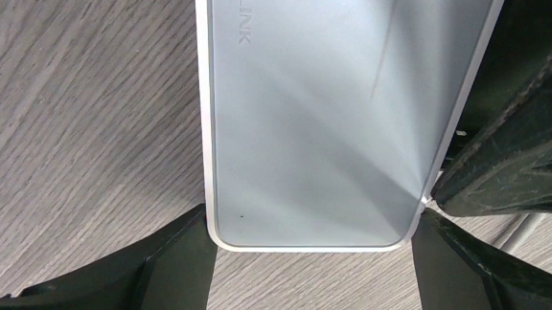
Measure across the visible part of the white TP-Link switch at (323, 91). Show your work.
Actual size ≈ 6.8 cm
Endpoints: (199, 91), (469, 91)
Size in pixels = 469 - 199 = 270 px
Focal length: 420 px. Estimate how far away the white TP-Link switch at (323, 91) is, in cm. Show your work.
Distance = focal length × actual size / size in pixels = 420 × 6.8 / 270 = 10.6 cm
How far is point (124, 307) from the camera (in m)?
0.077
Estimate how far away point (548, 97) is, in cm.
7.8
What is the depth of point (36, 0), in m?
0.101
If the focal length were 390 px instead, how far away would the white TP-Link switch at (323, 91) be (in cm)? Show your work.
Distance = focal length × actual size / size in pixels = 390 × 6.8 / 270 = 9.8 cm
